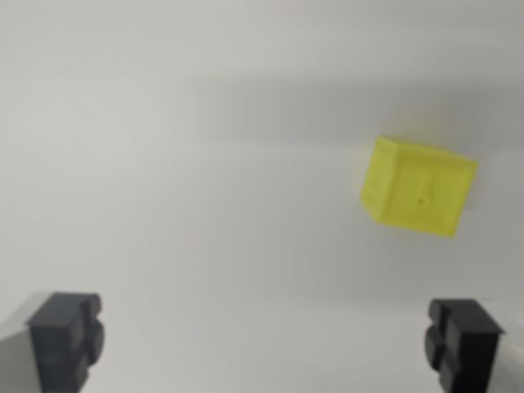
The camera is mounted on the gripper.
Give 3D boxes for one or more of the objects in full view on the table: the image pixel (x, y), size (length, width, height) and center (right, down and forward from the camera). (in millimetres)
1. yellow cube: [420, 187], [58, 55, 53], [107, -11, 300] mm

